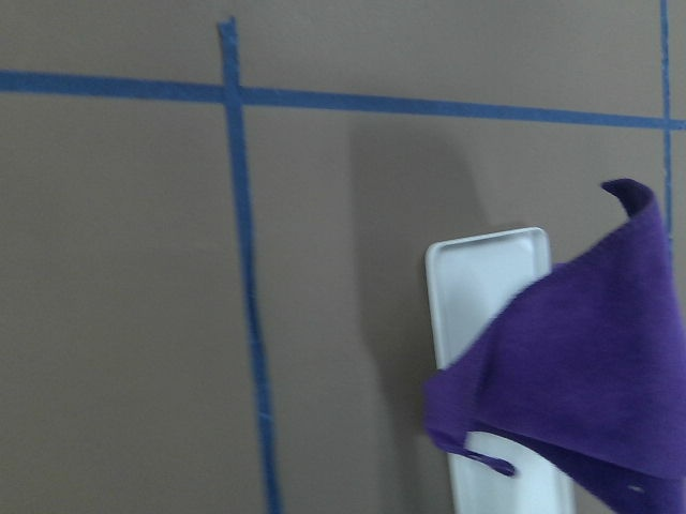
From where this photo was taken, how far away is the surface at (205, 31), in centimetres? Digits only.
26.8
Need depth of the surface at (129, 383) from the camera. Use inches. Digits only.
10.2
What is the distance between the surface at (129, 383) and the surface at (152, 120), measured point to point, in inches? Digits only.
5.4
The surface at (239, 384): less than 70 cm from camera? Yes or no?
Yes
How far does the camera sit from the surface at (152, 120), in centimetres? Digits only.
25.9
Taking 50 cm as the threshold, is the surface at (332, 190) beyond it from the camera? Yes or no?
No
